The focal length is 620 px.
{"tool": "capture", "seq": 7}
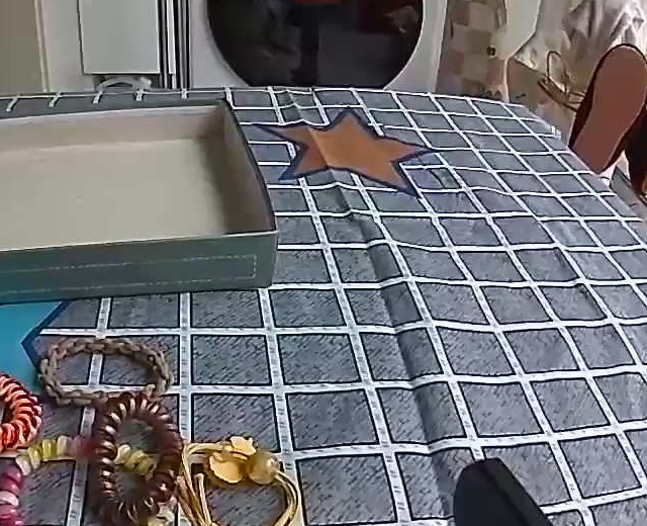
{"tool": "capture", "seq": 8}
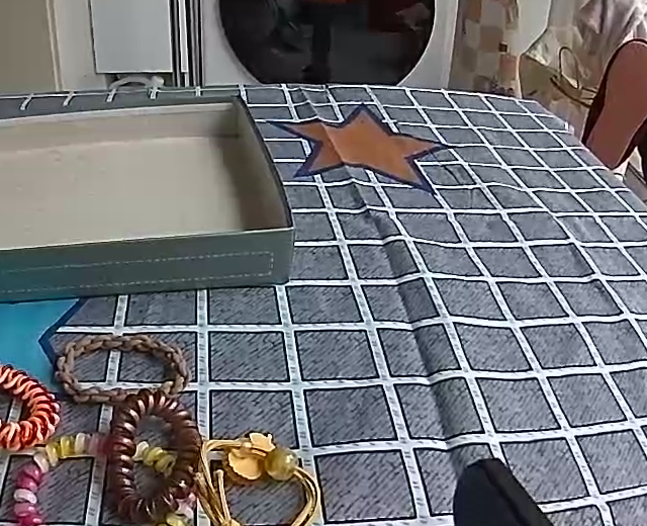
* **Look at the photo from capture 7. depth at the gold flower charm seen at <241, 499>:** 23 cm.
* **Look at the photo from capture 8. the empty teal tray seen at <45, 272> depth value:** 30 cm.
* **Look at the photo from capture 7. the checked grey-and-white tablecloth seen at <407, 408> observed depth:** 28 cm.
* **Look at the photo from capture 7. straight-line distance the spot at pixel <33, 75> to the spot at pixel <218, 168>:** 85 cm.
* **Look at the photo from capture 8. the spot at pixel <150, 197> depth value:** 41 cm.
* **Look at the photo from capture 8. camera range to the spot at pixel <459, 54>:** 148 cm.
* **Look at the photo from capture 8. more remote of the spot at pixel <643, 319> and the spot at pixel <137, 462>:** The spot at pixel <643, 319>.
